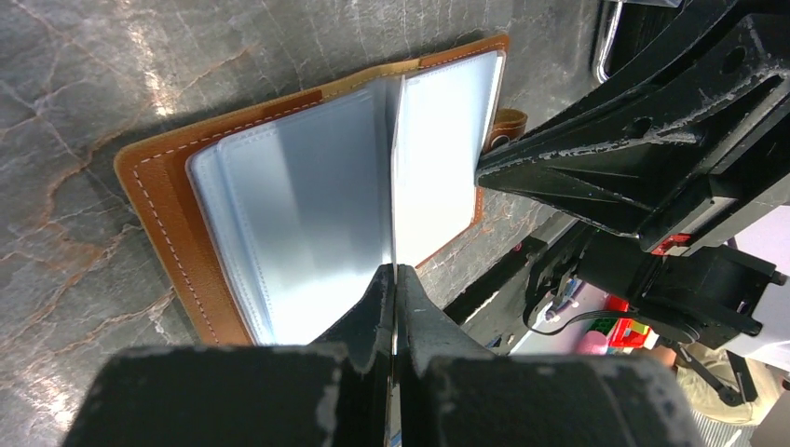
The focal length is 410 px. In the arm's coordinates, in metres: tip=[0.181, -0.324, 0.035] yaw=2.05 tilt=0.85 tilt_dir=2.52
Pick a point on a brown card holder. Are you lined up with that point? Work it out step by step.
Brown card holder: at (152, 160)
Where the gripper would land if lowered straight down: (351, 248)
Gap right in the picture ≈ -0.060 m
Gap up in the picture ≈ 0.055 m
Picture right, in the arm's axes = (cos(yaw), sin(yaw)) = (cos(2.05), sin(2.05)) = (-0.461, 0.887)
Picture up, in the arm's axes = (-sin(yaw), cos(yaw)) = (-0.887, -0.461)
Move = gap right × picture right + gap up × picture up = -0.060 × (-0.461, 0.887) + 0.055 × (-0.887, -0.461) = (-0.021, -0.079) m
Goal = tip + move = (0.181, -0.324) + (-0.021, -0.079) = (0.160, -0.403) m
Length of the move = √((-0.021)² + (-0.079)²) = 0.082 m
Lined up (within 0.02 m)? 0.082 ≥ 0.02, so no
